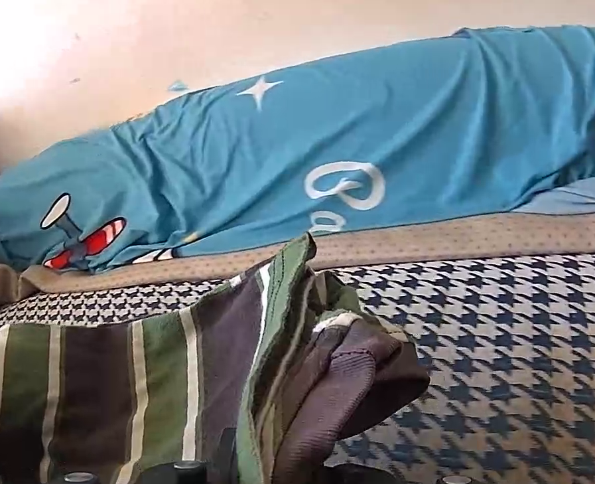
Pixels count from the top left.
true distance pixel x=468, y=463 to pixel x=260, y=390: 160 millimeters.
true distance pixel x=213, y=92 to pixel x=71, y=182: 233 millimeters.
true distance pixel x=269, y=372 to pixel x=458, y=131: 340 millimeters.
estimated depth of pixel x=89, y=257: 595 millimeters.
